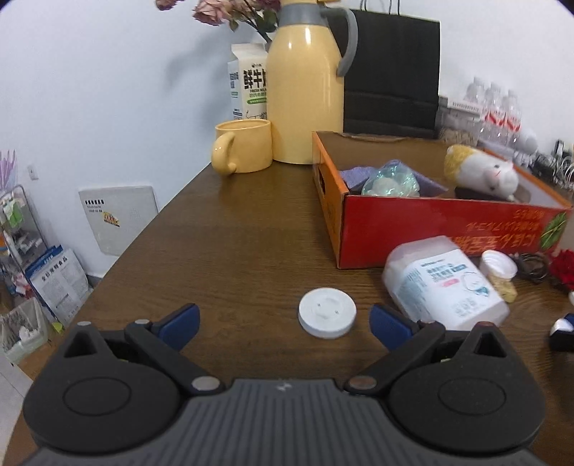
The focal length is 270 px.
### How far away does pixel [193, 62] sit from the point where this was shot in centimetres? Tell me briefly.
58.1 centimeters.

### Along the optical axis, what's the offset from pixel [494, 312] to pixel [354, 71] in centimetres? Tell me briefly.
Pixel [354, 71] is 34.1 centimeters farther back.

### Quick sanity check: pixel [249, 315] more than 30 centimeters out from the camera?
No.

### Based on this photo, what's the distance between pixel [373, 319] and pixel [354, 71] in centimetres? Tell me briefly.
Around 53.0 centimeters.

### Quick one: depth of pixel [373, 319] in centimetres? Tell me briefly.
13.2 centimeters, roughly.

### depth of pixel [325, 357]
Report lengths in centimetres. Tell me briefly.
I'd say 15.9 centimeters.

